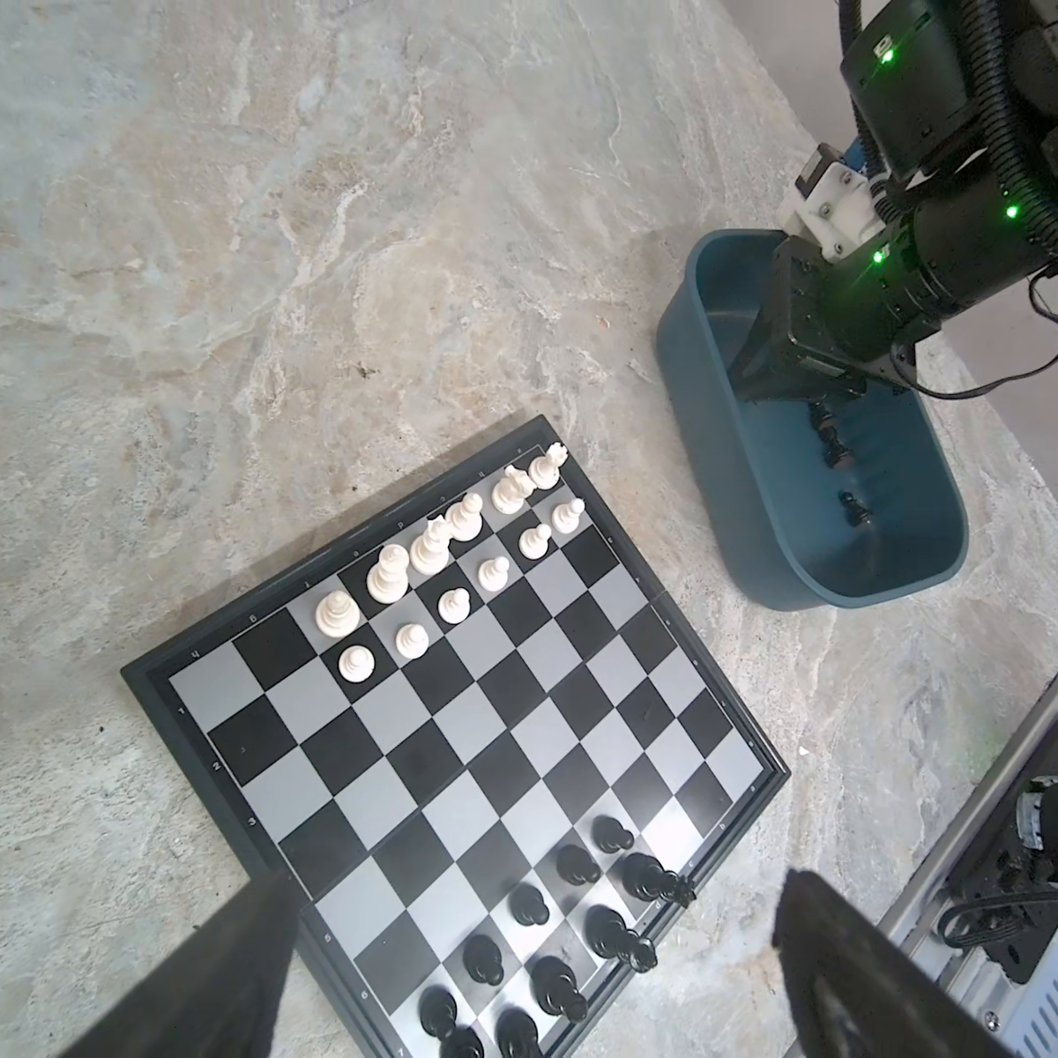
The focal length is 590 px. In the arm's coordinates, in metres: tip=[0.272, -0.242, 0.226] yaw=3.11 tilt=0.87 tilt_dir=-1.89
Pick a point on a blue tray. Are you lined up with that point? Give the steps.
Blue tray: at (738, 472)
Spot straight below the gripper: (388, 836)
Error right in the picture ~ 0.190 m
Error up in the picture ~ 0.188 m
Picture right, in the arm's axes = (cos(yaw), sin(yaw)) = (cos(3.11), sin(3.11)) = (-1.000, 0.032)
Picture up, in the arm's axes = (-sin(yaw), cos(yaw)) = (-0.032, -1.000)
Move = error right * picture right + error up * picture up = 0.190 * (-1.000, 0.032) + 0.188 * (-0.032, -1.000) = (-0.196, -0.182) m
New position = tip + move = (0.272, -0.242) + (-0.196, -0.182) = (0.076, -0.424) m
Length of the move = sqrt((-0.196)**2 + (-0.182)**2) = 0.267 m
Lined up (within 0.02 m)? 0.267 >= 0.02, so no
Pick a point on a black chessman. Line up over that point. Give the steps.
Black chessman: at (614, 942)
Spot straight below the gripper: (388, 836)
Error right in the picture ~ 0.107 m
Error up in the picture ~ -0.045 m
Picture right, in the arm's axes = (cos(yaw), sin(yaw)) = (cos(3.11), sin(3.11)) = (-1.000, 0.032)
Picture up, in the arm's axes = (-sin(yaw), cos(yaw)) = (-0.032, -1.000)
Move = error right * picture right + error up * picture up = 0.107 * (-1.000, 0.032) + (-0.045) * (-0.032, -1.000) = (-0.106, 0.048) m
New position = tip + move = (0.272, -0.242) + (-0.106, 0.048) = (0.166, -0.194) m
Length of the move = sqrt((-0.106)**2 + 0.048**2) = 0.116 m
Already lined up (within 0.02 m)? 0.116 >= 0.02, so no
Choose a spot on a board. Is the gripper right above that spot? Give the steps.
Board: at (415, 784)
Spot straight below the gripper: (388, 836)
Error right in the picture ~ 0.011 m
Error up in the picture ~ 0.021 m
Picture right, in the arm's axes = (cos(yaw), sin(yaw)) = (cos(3.11), sin(3.11)) = (-1.000, 0.032)
Picture up, in the arm's axes = (-sin(yaw), cos(yaw)) = (-0.032, -1.000)
Move = error right * picture right + error up * picture up = 0.011 * (-1.000, 0.032) + 0.021 * (-0.032, -1.000) = (-0.012, -0.021) m
New position = tip + move = (0.272, -0.242) + (-0.012, -0.021) = (0.260, -0.263) m
Length of the move = sqrt((-0.012)**2 + (-0.021)**2) = 0.024 m
Lined up (within 0.02 m)? 0.024 >= 0.02, so no
